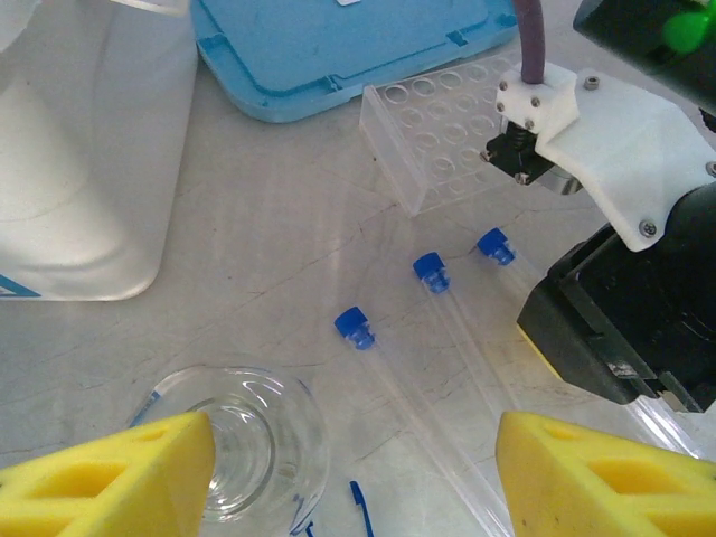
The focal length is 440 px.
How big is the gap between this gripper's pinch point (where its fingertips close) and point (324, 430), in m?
0.129

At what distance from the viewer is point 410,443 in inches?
8.43

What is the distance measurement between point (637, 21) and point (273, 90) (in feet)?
0.806

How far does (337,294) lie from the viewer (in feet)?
0.795

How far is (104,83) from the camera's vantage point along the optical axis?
144 mm

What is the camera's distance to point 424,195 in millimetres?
241

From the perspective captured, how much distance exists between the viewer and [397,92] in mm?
262

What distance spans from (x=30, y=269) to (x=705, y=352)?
0.822 ft

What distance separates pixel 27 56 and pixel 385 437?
7.73 inches

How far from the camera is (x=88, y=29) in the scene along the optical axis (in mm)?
126

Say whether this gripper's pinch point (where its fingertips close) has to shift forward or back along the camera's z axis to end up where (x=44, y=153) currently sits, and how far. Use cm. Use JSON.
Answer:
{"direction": "forward", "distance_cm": 2.6}

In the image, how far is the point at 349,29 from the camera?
0.319 m

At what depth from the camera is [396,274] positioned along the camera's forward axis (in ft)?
0.820

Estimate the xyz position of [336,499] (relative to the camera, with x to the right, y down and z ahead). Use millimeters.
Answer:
(-7, 106, 202)

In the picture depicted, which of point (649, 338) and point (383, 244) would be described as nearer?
point (649, 338)

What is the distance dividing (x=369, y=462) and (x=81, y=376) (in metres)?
0.147

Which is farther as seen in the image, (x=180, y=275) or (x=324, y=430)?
(x=180, y=275)

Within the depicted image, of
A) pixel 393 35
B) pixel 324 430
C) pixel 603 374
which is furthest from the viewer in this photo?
pixel 393 35

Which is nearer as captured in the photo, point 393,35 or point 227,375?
point 227,375

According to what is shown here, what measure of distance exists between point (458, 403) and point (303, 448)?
0.080m

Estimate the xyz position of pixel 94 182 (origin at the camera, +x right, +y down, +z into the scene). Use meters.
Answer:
(-0.087, -0.029, 0.147)

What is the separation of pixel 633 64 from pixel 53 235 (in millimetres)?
174

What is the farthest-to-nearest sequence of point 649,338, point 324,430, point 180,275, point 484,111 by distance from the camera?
point 484,111
point 180,275
point 324,430
point 649,338

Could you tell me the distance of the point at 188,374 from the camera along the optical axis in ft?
0.715

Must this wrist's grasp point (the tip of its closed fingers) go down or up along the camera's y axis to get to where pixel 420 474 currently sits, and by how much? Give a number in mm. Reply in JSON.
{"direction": "down", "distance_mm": 63}

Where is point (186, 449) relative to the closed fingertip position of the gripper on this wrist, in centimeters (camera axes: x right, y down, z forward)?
(-3.1, -0.3, -1.4)

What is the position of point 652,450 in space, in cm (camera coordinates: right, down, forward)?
(4.9, 2.9, 7.1)
